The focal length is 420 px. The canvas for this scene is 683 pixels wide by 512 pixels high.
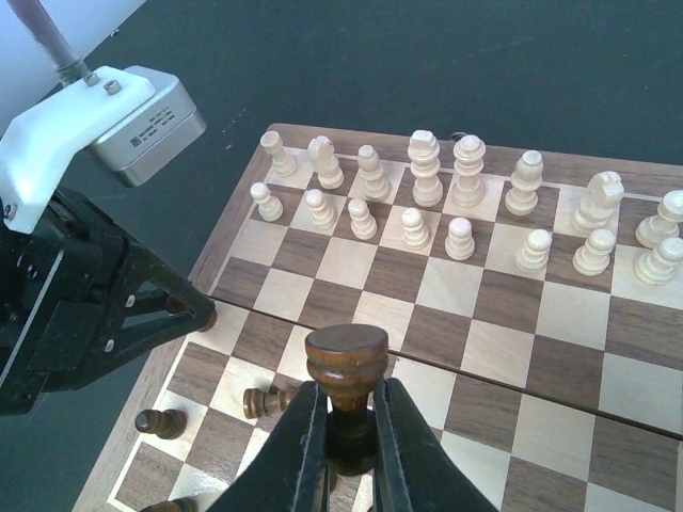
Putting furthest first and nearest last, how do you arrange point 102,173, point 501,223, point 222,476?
point 102,173, point 501,223, point 222,476

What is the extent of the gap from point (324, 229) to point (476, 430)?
14.1 centimetres

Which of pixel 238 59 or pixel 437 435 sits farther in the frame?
pixel 238 59

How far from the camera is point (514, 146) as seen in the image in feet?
0.94

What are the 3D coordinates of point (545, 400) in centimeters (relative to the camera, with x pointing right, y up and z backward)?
(9.7, -6.6, -19.2)

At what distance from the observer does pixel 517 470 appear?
182mm

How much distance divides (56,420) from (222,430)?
14.0 centimetres

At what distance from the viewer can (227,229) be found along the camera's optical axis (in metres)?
0.28

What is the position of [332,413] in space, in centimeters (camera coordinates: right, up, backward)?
(-0.1, -3.3, -8.9)

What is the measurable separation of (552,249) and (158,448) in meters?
0.24

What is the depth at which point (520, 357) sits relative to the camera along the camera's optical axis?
0.663ft

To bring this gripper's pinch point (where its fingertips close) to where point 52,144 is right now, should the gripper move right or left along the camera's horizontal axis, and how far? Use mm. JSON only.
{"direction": "left", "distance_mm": 94}

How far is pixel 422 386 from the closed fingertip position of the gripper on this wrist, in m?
0.12

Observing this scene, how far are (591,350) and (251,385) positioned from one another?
0.568 feet

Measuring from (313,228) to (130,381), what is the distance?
159mm

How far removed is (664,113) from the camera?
0.27 meters

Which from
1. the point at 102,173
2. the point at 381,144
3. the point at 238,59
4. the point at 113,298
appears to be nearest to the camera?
the point at 113,298

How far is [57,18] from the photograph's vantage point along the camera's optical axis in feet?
1.66

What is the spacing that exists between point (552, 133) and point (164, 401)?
30.1 centimetres

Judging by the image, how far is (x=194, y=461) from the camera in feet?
0.72

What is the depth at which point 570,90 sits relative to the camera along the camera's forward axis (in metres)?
0.30

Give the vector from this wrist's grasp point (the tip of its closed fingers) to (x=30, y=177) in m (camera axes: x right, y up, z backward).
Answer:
(-0.100, 0.059, -0.036)

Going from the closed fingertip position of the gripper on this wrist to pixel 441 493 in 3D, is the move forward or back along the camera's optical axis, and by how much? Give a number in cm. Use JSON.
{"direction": "back", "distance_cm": 4.4}

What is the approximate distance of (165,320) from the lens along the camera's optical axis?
0.21m

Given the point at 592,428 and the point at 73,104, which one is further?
the point at 592,428

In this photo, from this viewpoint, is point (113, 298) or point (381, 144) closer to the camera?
point (113, 298)

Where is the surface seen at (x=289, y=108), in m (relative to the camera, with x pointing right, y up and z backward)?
(-0.041, 0.128, -0.358)
